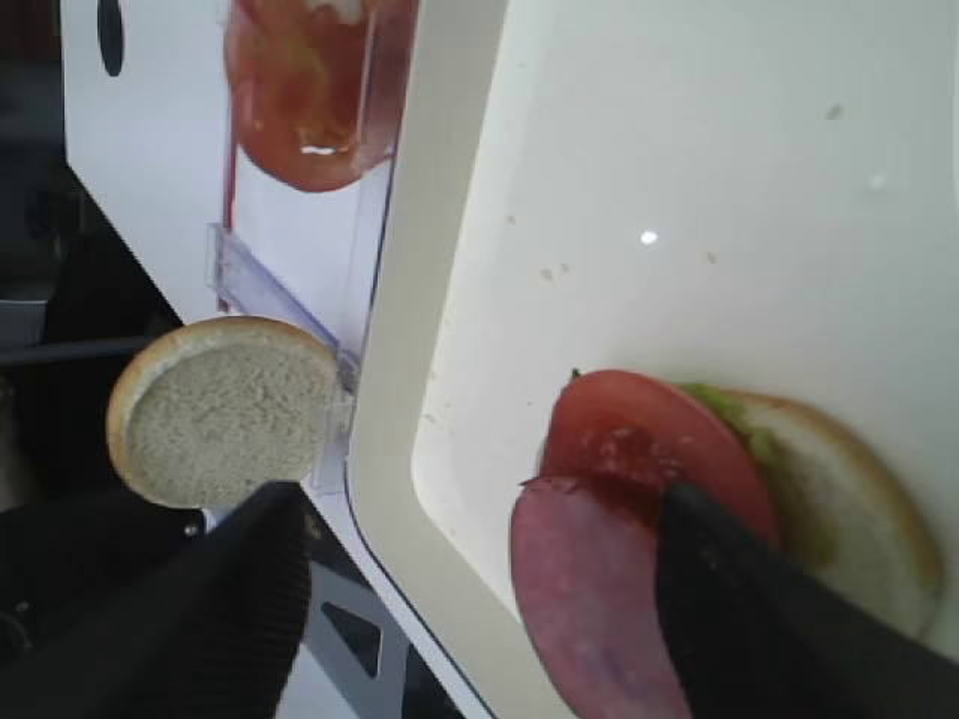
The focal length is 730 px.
Relative to my fingertips, how far to the side is the tomato slice at 645,436?
Estimate: 34 millimeters to the right.
Lining up with the patty at 592,601 — what's the left/right and up/down move for the gripper?
Translate 23 millimeters to the right and 34 millimeters down.
What's the approach-axis offset to the patty at 592,601 from the fingertips?
24 millimeters forward.
